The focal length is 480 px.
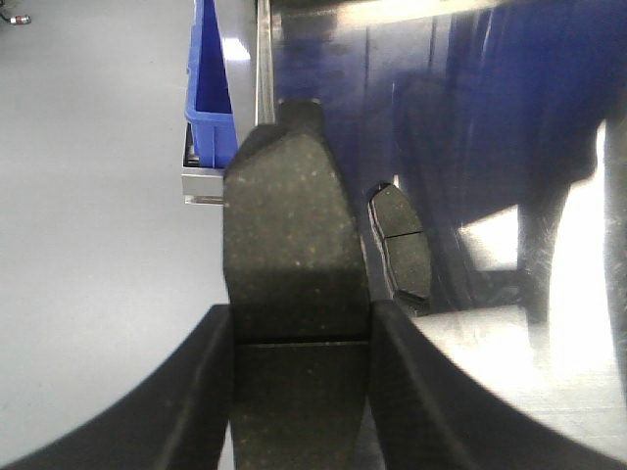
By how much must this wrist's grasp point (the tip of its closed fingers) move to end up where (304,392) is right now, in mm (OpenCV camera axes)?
(0, 15, 3)

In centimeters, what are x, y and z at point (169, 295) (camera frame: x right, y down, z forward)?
(-32.6, 19.5, 119.8)

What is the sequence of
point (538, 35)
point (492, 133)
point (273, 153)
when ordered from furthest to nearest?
1. point (538, 35)
2. point (492, 133)
3. point (273, 153)

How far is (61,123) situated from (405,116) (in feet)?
4.307

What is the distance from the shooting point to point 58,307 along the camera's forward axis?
3.851ft

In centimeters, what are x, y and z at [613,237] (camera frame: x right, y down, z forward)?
(25.6, 1.7, 40.1)

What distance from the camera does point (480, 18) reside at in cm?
54.2

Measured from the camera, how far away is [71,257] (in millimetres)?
1243

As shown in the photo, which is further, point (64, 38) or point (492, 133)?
point (64, 38)

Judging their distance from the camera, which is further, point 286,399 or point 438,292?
point 438,292

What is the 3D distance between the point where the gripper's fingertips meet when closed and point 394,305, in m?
0.027

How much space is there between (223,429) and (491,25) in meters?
0.549

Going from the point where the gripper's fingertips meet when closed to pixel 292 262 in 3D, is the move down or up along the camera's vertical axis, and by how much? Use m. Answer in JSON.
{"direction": "up", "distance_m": 0.019}

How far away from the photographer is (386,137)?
0.455 metres

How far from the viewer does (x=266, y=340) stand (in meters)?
0.116

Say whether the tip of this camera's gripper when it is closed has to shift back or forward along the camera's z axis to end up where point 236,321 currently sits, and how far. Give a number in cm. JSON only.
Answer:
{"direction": "forward", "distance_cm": 2.0}

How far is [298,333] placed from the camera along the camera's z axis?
0.380ft

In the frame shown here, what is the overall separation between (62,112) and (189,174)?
31.51 inches

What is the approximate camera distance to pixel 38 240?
49.78 inches

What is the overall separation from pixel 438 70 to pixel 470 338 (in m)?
0.281

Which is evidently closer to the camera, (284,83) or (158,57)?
(284,83)

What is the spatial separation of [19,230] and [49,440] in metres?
0.542

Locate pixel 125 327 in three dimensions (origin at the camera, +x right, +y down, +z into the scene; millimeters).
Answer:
(-418, 263, 1155)

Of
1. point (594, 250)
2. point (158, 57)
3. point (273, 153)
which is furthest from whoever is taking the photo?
point (158, 57)

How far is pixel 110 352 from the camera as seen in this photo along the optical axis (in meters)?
1.125

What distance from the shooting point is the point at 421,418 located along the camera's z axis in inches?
3.31

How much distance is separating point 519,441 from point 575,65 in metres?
0.540
